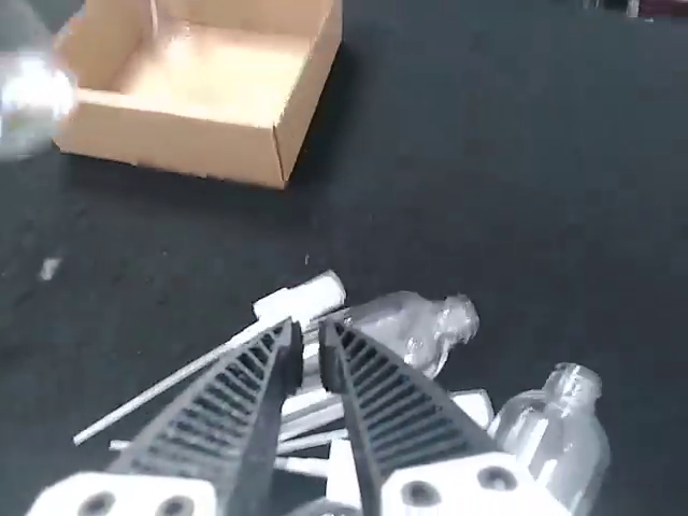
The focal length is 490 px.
The spot at pixel (565, 373) is at a depth of 205 millimetres.
Measured from the camera, the spot at pixel (256, 412) is 97 millimetres away.
Straight-line distance, the cardboard box at pixel (305, 97) to the bare bottle at pixel (413, 326): 150 millimetres.
Seen from the camera, the cardboard box at pixel (305, 97) lies at a depth of 287 millimetres.
The bare bottle at pixel (413, 326) sits 225 millimetres from the camera.
